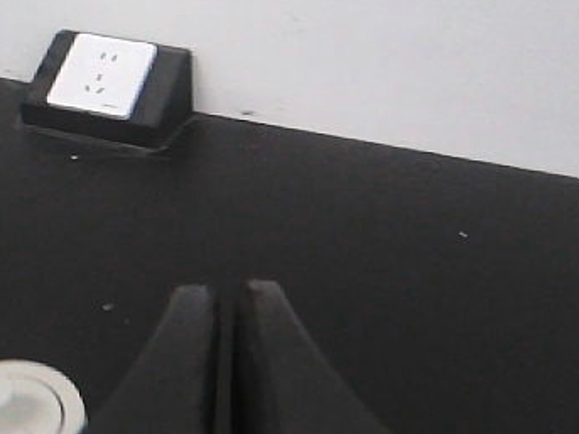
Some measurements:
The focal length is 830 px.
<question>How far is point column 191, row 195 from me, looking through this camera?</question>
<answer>701 mm</answer>
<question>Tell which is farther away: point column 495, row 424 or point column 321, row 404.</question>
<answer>point column 495, row 424</answer>
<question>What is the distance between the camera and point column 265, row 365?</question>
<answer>95 mm</answer>
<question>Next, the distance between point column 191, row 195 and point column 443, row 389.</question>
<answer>270 mm</answer>
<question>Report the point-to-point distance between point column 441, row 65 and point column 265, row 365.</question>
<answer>679 mm</answer>
